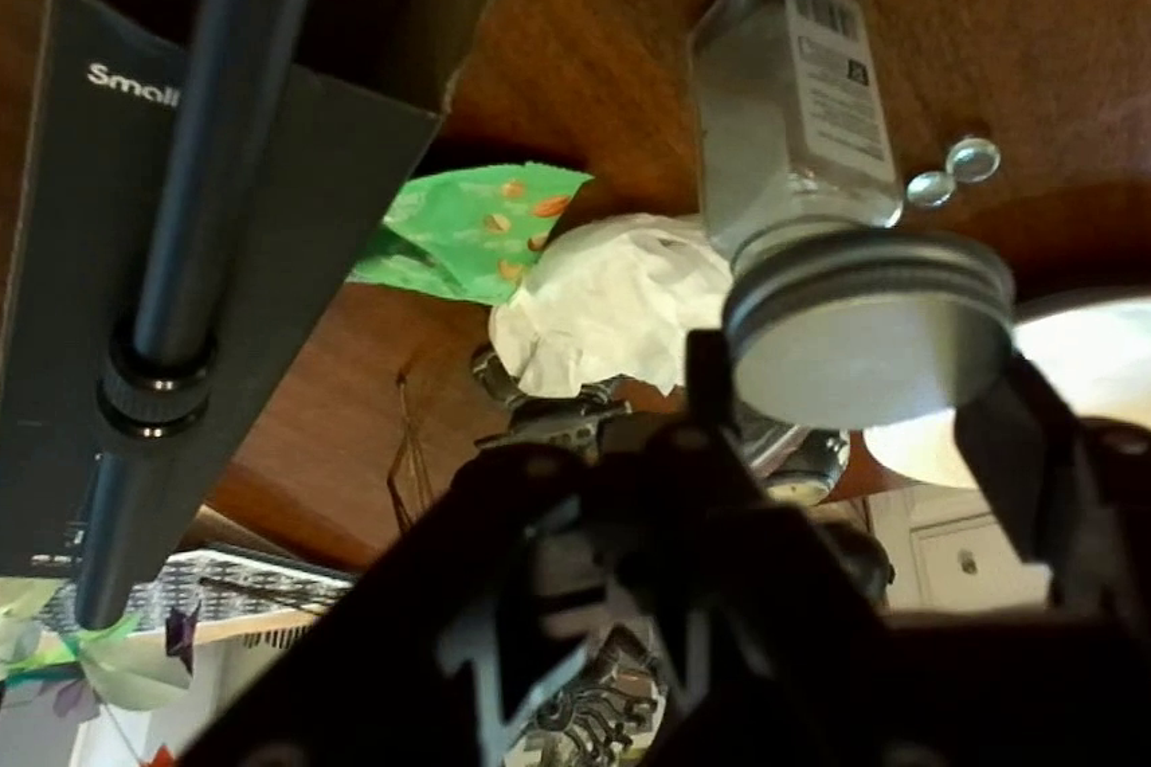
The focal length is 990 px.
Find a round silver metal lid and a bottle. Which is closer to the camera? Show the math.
Round silver metal lid: pixel (868, 314), depth ≈ 13.8 cm
Bottle: pixel (797, 160), depth ≈ 24.1 cm
Comparison: 13.8 < 24.1
Answer: round silver metal lid
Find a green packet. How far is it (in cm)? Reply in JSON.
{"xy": [457, 245], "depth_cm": 36.4}
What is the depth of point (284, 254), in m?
0.291
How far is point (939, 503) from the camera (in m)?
2.039
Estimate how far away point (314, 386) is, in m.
0.506
